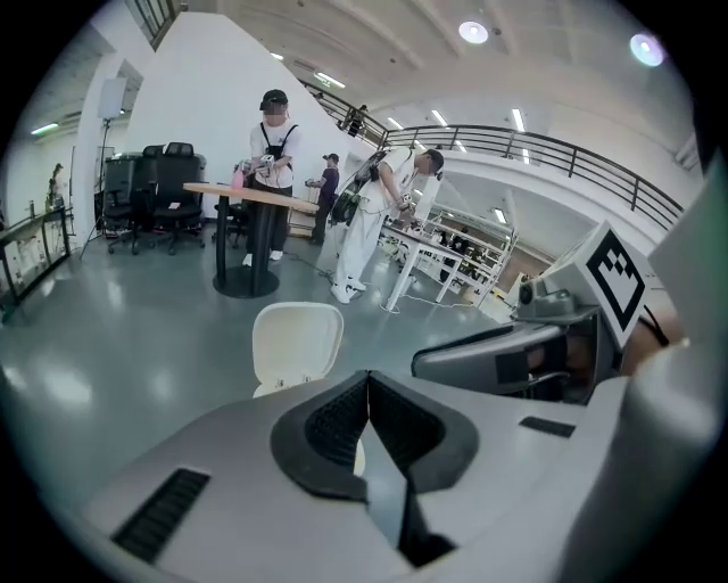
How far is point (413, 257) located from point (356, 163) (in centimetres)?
439.8

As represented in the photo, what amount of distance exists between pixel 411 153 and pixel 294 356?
5.398 feet

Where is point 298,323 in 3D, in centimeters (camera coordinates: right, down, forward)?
(-12.8, 6.5, 32.1)

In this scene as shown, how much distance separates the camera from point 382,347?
3.922ft

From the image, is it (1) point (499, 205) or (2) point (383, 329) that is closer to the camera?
(2) point (383, 329)

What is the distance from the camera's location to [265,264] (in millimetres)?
1465

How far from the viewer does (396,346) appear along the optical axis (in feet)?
4.102

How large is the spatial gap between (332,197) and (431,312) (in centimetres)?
224.0

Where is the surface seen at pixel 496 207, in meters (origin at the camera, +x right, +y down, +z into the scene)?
(3.753, -2.357, 3.887)

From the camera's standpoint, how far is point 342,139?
266.5cm

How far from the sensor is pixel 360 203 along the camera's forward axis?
1315mm

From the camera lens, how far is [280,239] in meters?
1.817

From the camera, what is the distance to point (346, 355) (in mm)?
1025

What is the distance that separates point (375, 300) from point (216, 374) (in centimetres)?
147.7

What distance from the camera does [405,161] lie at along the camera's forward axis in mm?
1179

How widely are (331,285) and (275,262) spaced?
2.274 feet

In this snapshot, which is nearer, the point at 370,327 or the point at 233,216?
the point at 370,327

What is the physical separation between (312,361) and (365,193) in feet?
4.311

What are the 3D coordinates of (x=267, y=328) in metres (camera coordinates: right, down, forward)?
(-0.179, 0.070, 0.290)

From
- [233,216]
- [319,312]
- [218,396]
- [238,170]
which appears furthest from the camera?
[233,216]

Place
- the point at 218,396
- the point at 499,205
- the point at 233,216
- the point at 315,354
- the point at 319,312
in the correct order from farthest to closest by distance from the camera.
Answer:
the point at 499,205 → the point at 233,216 → the point at 218,396 → the point at 315,354 → the point at 319,312

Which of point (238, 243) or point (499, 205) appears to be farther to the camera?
point (499, 205)

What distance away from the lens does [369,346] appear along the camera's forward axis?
1.155m
